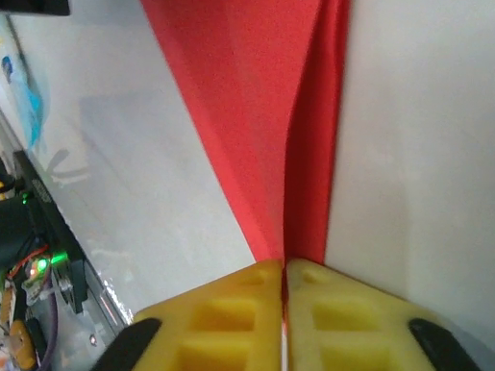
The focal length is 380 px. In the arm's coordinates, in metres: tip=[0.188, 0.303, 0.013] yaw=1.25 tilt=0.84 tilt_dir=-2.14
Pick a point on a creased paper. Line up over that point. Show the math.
Creased paper: at (291, 86)
Spot straight below the gripper: (294, 272)
Error right in the picture ≈ 0.001 m
Error up in the picture ≈ 0.048 m
Picture right, in the arm's axes = (cos(yaw), sin(yaw)) = (cos(1.25), sin(1.25)) = (0.315, 0.949)
Picture up, in the arm's axes = (-sin(yaw), cos(yaw)) = (-0.949, 0.315)
Move = error right · picture right + error up · picture up = 0.001 · (0.315, 0.949) + 0.048 · (-0.949, 0.315) = (-0.045, 0.016) m
New position = tip + move = (0.188, 0.303) + (-0.045, 0.016) = (0.143, 0.319) m
Length of the move = √((-0.045)² + 0.016²) = 0.048 m
Lined up to begin with (within 0.02 m)? 0.048 ≥ 0.02, so no
